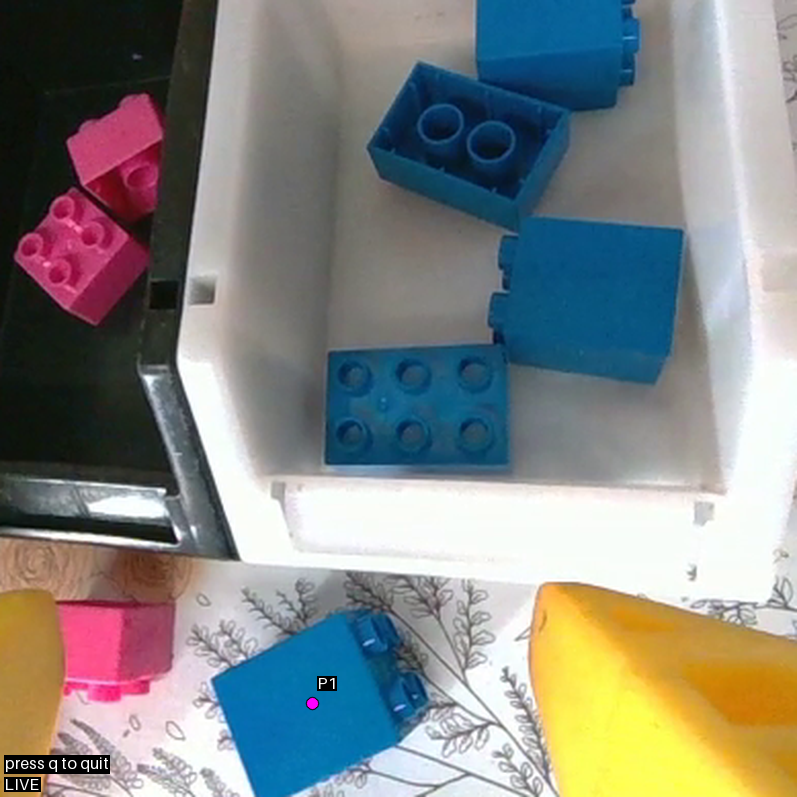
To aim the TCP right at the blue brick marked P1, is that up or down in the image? down
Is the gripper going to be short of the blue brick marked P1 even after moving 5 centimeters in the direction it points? yep
